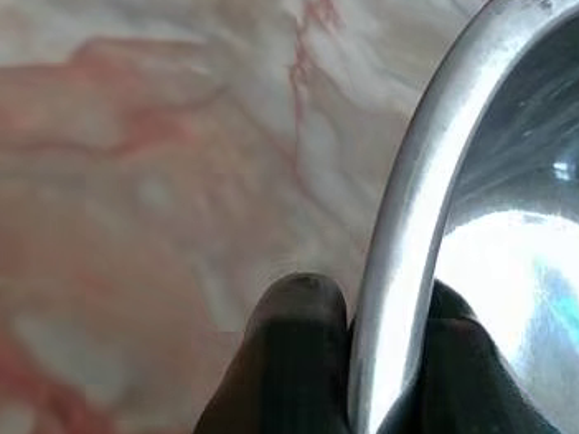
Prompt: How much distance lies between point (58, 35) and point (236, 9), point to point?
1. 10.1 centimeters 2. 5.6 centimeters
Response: 1. 10.1 centimeters

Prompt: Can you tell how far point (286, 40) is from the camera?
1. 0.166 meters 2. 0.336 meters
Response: 2. 0.336 meters

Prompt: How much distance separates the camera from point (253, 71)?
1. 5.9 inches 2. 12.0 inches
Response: 2. 12.0 inches

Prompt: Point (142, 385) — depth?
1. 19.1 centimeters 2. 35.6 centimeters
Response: 1. 19.1 centimeters

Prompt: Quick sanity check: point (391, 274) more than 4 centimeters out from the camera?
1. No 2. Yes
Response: 2. Yes

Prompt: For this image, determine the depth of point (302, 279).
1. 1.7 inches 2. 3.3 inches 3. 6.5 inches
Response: 2. 3.3 inches

